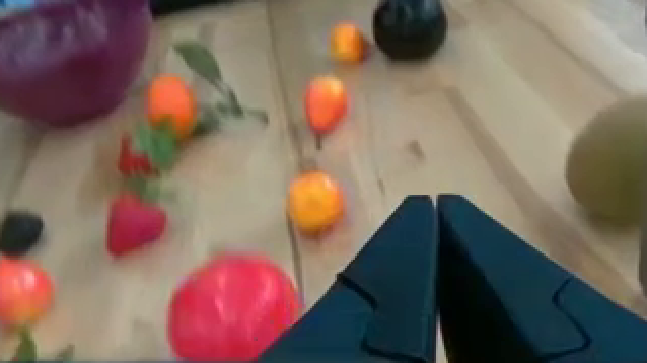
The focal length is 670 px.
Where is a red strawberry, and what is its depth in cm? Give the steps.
Pixel: (136, 220)
Edge pixels: (108, 226), (167, 226)
Span in the image = 167 − 108 = 59 px
True span ≈ 3.0 cm
Distance = focal length × true span ÷ span in the image = 670 × 3.0 ÷ 59 = 34.1 cm
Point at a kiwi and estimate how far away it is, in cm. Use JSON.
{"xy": [605, 173], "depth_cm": 30.8}
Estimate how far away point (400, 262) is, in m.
0.080
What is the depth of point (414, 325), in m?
0.065
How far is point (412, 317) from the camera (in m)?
0.066
